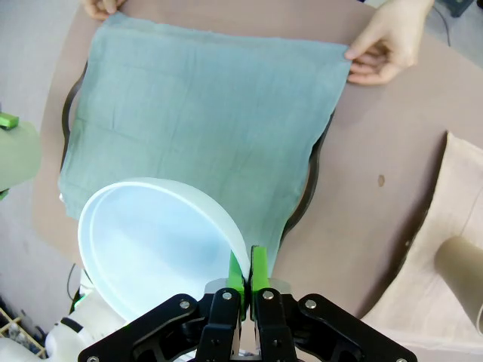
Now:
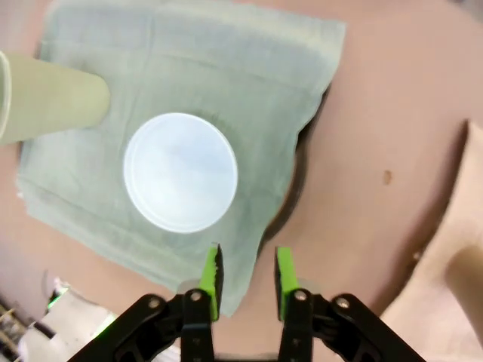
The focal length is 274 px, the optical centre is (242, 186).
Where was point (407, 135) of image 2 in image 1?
[396, 146]
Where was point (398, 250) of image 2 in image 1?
[393, 240]
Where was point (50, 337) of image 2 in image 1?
[77, 331]
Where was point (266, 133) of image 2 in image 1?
[286, 146]
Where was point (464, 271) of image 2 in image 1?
[449, 255]
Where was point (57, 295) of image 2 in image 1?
[82, 296]
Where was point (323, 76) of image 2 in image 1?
[330, 102]
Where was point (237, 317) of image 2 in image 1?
hidden
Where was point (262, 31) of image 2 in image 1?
[283, 66]
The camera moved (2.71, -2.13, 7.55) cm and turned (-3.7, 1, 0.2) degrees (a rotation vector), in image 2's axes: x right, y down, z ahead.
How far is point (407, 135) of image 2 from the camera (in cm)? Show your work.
Match in image 1: (396, 146)
Lens distortion: too large to triangulate
Estimated depth ≈ 25.4 cm
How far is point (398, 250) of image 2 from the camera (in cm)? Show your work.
Match in image 1: (393, 240)
Lens distortion: too large to triangulate
Estimated depth ≈ 28.4 cm
